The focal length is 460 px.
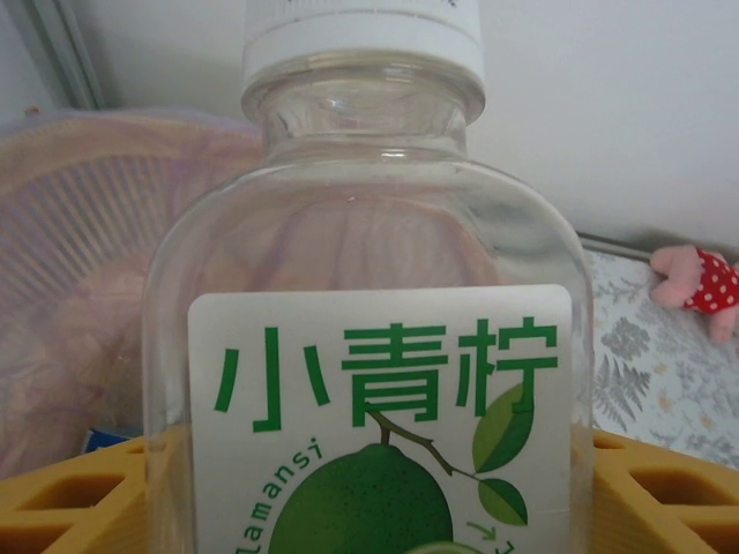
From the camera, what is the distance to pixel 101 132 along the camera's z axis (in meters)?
0.202

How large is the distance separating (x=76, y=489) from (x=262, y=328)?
47 millimetres

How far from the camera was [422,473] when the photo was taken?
60 millimetres

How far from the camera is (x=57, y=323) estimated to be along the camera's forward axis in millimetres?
250

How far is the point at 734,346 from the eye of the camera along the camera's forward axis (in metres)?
0.615

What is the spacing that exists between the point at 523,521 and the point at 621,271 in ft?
2.162

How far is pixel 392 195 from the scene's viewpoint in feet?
0.204

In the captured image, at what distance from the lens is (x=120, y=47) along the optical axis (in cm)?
49.2

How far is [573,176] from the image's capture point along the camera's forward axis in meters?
0.578

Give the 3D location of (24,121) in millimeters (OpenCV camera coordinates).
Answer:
(-142, -65, 188)

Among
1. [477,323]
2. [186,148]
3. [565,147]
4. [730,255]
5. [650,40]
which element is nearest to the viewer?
[477,323]

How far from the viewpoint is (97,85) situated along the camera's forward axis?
1.731 ft

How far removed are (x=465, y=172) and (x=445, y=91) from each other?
1.2 cm

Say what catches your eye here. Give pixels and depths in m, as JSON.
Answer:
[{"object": "lime bottle", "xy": [381, 347], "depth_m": 0.058}]

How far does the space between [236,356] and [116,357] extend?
30.6cm

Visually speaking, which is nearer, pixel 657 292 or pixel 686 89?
pixel 686 89

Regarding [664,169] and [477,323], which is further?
[664,169]

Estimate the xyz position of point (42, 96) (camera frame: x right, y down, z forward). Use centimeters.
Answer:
(-31.7, -17.8, 44.2)
